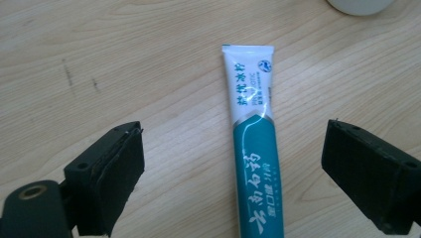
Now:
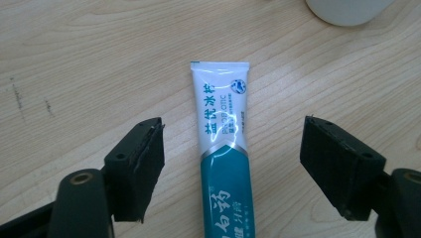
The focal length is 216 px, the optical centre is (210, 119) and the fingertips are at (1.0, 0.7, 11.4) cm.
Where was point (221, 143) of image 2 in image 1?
[252, 112]
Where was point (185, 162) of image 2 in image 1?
[217, 132]
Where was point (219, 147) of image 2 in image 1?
[250, 116]
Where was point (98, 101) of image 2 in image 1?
[139, 80]
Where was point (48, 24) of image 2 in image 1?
[94, 13]
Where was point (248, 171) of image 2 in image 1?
[275, 137]
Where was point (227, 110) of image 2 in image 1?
[256, 85]
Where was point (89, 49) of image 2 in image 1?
[130, 34]
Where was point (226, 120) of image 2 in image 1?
[256, 94]
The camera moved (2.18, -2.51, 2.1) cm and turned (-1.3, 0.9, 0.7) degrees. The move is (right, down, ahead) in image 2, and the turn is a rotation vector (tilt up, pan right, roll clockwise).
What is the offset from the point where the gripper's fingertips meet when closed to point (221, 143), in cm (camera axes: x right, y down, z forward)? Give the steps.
In image 1: (252, 112)
Lens distortion: small
With the camera's turn undone = (252, 112) rotated by (1.3, -0.9, -0.7) degrees = (248, 107)
Parallax in y = 107 − 143 = -36 px
Pixels from centre = 107 − 119 = -12 px
Depth = (focal length × move down − pixels from centre × move ahead) / parallax = (216 × (-2.51) − (-12) × 2.1) / (-36) = (-542.16 − (-25.2)) / (-36) = -516.96 / (-36) = 14.4 cm
Right of the camera = (x − centre x) × depth / focal length = (221 − 210) × 14.4 / 216 = 0.7 cm
Down from the camera = (y − centre y) × depth / focal length = (143 − 119) × 14.4 / 216 = 1.6 cm
Offset = (right, down, depth) − fingertips = (0.7, 1.6, 14.4) − (1.0, 0.7, 11.4) = (-0.3, 0.9, 3.0) cm
Between the fingers? no
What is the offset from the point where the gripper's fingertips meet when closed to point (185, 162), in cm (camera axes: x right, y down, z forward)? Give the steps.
In image 1: (217, 132)
Lens distortion: small
With the camera's turn undone = (217, 132) rotated by (1.3, -0.9, -0.7) degrees = (214, 127)
Parallax in y = 127 − 162 = -35 px
Pixels from centre = 127 − 119 = 8 px
Depth = (focal length × move down − pixels from centre × move ahead) / parallax = (216 × (-2.51) − 8 × 2.1) / (-35) = (-542.16 − 16.8) / (-35) = -558.96 / (-35) = 16.0 cm
Right of the camera = (x − centre x) × depth / focal length = (185 − 210) × 16.0 / 216 = -1.9 cm
Down from the camera = (y − centre y) × depth / focal length = (162 − 119) × 16.0 / 216 = 3.2 cm
Offset = (right, down, depth) − fingertips = (-1.9, 3.2, 16.0) − (1.0, 0.7, 11.4) = (-2.9, 2.5, 4.6) cm
Between the fingers? no
